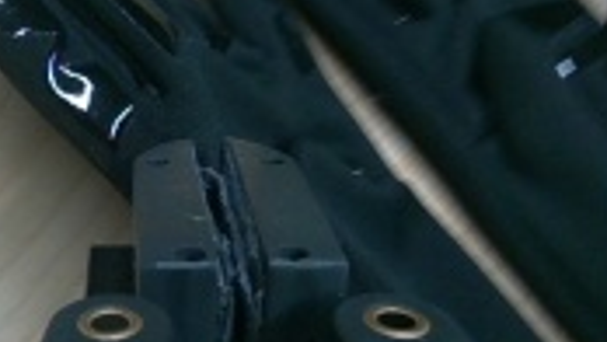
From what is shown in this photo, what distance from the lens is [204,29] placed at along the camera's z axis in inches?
7.05

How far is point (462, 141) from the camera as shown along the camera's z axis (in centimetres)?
20.6

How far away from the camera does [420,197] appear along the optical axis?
195 millimetres

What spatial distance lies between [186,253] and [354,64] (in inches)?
5.06

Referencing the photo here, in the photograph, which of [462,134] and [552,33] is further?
[552,33]

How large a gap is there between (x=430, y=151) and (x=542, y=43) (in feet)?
0.173

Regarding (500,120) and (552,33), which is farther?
(552,33)

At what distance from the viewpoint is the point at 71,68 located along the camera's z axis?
131 mm

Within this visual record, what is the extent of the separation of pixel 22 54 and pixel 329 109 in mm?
85

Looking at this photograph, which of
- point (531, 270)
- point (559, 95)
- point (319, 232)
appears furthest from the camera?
point (559, 95)

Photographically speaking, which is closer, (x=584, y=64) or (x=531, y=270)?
(x=531, y=270)

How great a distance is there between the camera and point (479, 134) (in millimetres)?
210

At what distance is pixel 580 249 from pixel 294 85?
0.084 meters

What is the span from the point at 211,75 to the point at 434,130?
0.211 ft

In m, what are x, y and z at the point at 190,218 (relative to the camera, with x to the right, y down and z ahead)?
(-0.014, 0.006, 0.092)

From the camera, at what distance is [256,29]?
0.616 ft

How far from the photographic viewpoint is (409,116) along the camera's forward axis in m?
0.204

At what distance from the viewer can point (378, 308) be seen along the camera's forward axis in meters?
0.081

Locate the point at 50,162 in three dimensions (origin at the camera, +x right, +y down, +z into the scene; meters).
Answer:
(-0.052, -0.002, 0.149)

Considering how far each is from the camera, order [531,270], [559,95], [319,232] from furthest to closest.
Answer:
[559,95] → [531,270] → [319,232]

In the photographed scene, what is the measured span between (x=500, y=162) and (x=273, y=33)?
0.069 m

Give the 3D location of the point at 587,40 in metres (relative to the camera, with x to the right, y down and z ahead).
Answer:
(0.081, -0.038, 0.245)

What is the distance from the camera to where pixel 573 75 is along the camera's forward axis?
0.769ft
